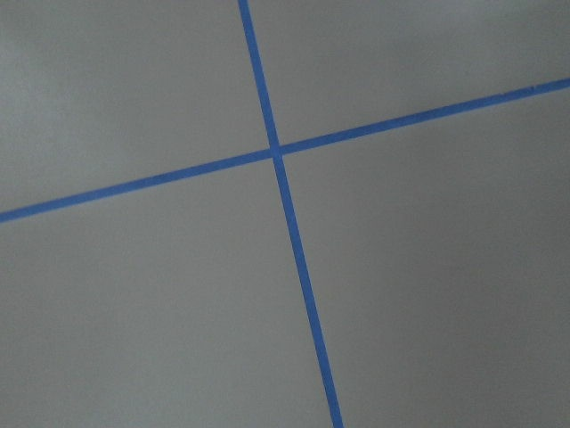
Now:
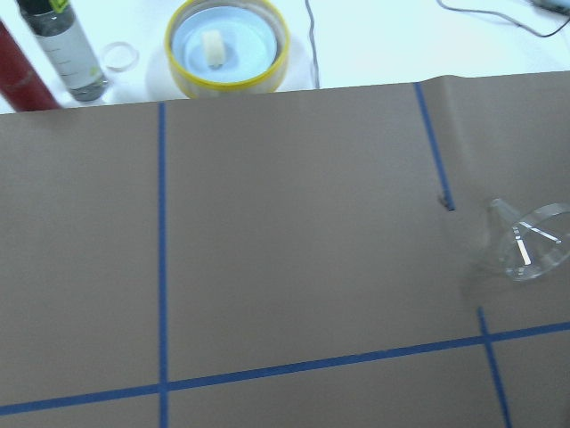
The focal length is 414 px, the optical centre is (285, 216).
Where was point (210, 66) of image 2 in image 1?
out of view
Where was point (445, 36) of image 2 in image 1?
out of view
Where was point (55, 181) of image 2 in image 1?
out of view
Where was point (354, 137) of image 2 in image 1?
out of view
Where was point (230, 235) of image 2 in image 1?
out of view
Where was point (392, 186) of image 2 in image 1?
out of view
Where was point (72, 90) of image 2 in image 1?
out of view
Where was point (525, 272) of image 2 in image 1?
out of view
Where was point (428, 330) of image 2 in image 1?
out of view
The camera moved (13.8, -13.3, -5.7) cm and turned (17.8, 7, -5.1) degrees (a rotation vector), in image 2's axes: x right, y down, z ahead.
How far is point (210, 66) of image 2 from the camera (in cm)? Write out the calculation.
Match in image 1: out of view, so can't triangulate
Depth ~ 66.9 cm
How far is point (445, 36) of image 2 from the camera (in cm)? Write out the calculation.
Match in image 1: out of view, so can't triangulate
Depth ~ 74.5 cm
